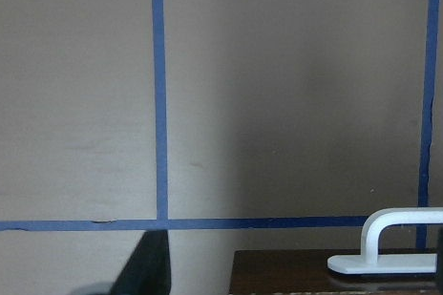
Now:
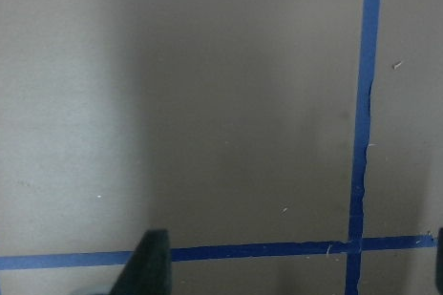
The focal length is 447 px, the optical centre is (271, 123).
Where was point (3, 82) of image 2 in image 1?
[191, 96]
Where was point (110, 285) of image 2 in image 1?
[246, 244]
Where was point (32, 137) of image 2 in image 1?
[205, 133]
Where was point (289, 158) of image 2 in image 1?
[376, 152]
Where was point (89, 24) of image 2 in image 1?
[250, 59]
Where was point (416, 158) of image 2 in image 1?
out of view
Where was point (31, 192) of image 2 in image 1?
[199, 172]
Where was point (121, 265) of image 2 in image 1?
[255, 229]
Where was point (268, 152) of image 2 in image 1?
[361, 147]
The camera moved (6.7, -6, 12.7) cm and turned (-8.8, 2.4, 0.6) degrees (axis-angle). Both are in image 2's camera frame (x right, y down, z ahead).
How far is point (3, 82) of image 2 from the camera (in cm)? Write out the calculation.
Match in image 1: (191, 96)
Lens distortion: small
Corrected for the turn = (191, 96) rotated by (8.8, -2.4, -0.6) degrees = (169, 26)
Shift in x = 169 − 3 = 166 px
Pixels from centre = 169 − 271 = -102 px
Depth = (focal length × move right − pixels from centre × move ahead) / shift = (447 × 6.7 − (-102) × 12.7) / 166 = (2994.9 − (-1295.4)) / 166 = 4290.3 / 166 = 25.8 cm
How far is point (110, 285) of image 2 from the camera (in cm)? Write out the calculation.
Match in image 1: (246, 244)
Lens distortion: small
Corrected for the turn = (246, 244) rotated by (8.8, -2.4, -0.6) degrees = (229, 173)
Shift in x = 229 − 110 = 119 px
Pixels from centre = 229 − 271 = -42 px
Depth = (focal length × move right − pixels from centre × move ahead) / shift = (447 × 6.7 − (-42) × 12.7) / 119 = (2994.9 − (-533.4)) / 119 = 3528.3 / 119 = 29.6 cm
